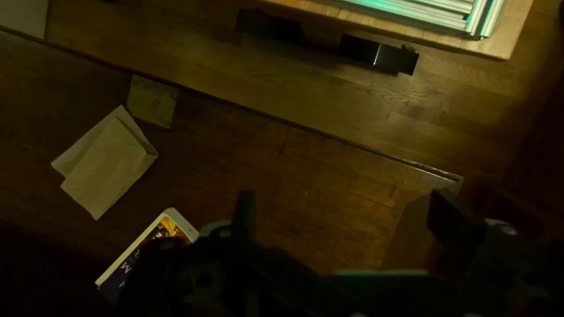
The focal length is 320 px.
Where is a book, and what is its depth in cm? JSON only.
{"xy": [169, 226], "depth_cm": 52.0}
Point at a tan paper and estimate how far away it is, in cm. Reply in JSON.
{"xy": [108, 159], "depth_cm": 54.0}
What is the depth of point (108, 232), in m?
0.572
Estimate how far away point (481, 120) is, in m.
1.228
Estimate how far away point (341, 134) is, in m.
1.309
